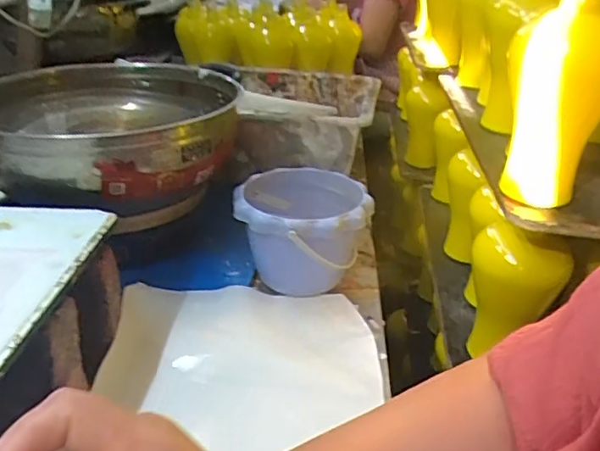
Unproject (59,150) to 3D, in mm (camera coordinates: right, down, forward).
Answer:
(-234, -73, 556)

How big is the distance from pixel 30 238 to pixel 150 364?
0.186 meters

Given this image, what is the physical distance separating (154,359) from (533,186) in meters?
0.436

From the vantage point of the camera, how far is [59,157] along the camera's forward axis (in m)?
0.560

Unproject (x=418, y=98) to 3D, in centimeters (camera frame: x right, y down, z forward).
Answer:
(25.0, -26.8, 121.2)

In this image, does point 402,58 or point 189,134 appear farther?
point 402,58

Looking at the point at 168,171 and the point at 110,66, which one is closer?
the point at 168,171

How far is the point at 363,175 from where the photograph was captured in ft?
3.674

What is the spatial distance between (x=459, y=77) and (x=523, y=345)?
2.505 ft

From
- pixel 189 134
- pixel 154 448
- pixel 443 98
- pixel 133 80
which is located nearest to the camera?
pixel 154 448

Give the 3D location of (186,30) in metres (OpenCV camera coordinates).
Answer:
(-0.306, -0.526, 1.548)

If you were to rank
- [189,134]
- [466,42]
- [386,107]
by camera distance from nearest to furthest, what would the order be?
[189,134]
[466,42]
[386,107]

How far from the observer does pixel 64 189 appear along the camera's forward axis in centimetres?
58.3

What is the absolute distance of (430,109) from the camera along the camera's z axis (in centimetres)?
122.2

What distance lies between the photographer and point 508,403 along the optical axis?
1.107ft

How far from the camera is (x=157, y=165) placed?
0.606 m

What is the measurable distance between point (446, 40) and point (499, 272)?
27.50 inches

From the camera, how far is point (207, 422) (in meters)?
0.494

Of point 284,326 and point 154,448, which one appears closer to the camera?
point 154,448

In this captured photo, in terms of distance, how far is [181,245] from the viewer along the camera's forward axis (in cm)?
73.4

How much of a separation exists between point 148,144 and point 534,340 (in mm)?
409

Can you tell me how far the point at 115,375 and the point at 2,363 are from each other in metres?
0.222

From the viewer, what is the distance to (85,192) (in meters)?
0.588
